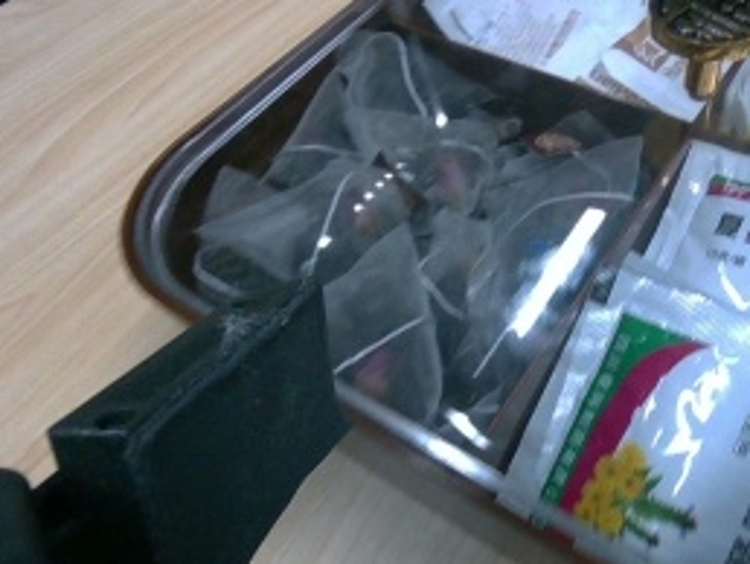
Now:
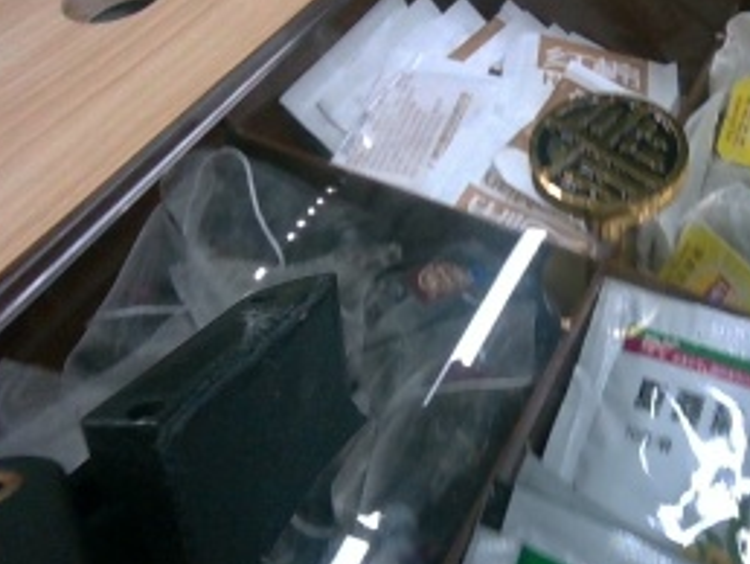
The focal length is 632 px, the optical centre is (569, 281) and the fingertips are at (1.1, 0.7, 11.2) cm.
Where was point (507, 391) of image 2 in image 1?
[613, 209]
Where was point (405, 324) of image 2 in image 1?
[526, 169]
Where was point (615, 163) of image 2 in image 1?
[716, 17]
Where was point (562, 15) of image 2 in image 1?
out of view
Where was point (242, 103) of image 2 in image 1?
[394, 2]
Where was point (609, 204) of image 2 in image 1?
[711, 44]
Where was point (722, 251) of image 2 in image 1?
out of view
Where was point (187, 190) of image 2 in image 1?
[354, 60]
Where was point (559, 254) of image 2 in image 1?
[655, 122]
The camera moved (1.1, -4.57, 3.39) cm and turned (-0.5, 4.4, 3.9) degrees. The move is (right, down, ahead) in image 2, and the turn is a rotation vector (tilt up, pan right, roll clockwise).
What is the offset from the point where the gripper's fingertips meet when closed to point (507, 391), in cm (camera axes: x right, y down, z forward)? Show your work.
Match in image 1: (613, 209)
Lens distortion: small
Corrected for the turn = (613, 209) rotated by (0.5, -4.4, -3.9) degrees = (559, 202)
Shift in y = 202 - 391 = -189 px
Pixels from centre = 202 - 281 = -79 px
Depth = (focal length · move down - pixels from centre · move ahead) / shift = (632 · (-4.57) - (-79) · 3.39) / (-189) = (-2888.24 - (-267.81)) / (-189) = -2620.43 / (-189) = 13.9 cm
Right of the camera = (x - centre x) · depth / focal length = (507 - 569) · 13.9 / 632 = -1.4 cm
Down from the camera = (y - centre y) · depth / focal length = (391 - 281) · 13.9 / 632 = 2.4 cm
Offset = (right, down, depth) - fingertips = (-1.4, 2.4, 13.9) - (1.1, 0.7, 11.2) = (-2.5, 1.7, 2.7) cm
Between the fingers? no
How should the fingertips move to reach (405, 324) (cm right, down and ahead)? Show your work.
Match in image 1: (526, 169)
Lens distortion: small
Corrected for the turn = (526, 169) rotated by (0.5, -4.4, -3.9) degrees = (469, 167)
Shift in y = 167 - 324 = -157 px
Pixels from centre = 167 - 281 = -114 px
Depth = (focal length · move down - pixels from centre · move ahead) / shift = (632 · (-4.57) - (-114) · 3.39) / (-157) = (-2888.24 - (-386.46)) / (-157) = -2501.78 / (-157) = 15.9 cm
Right of the camera = (x - centre x) · depth / focal length = (405 - 569) · 15.9 / 632 = -4.1 cm
Down from the camera = (y - centre y) · depth / focal length = (324 - 281) · 15.9 / 632 = 1.1 cm
Offset = (right, down, depth) - fingertips = (-4.1, 1.1, 15.9) - (1.1, 0.7, 11.2) = (-5.2, 0.4, 4.7) cm
Between the fingers? no
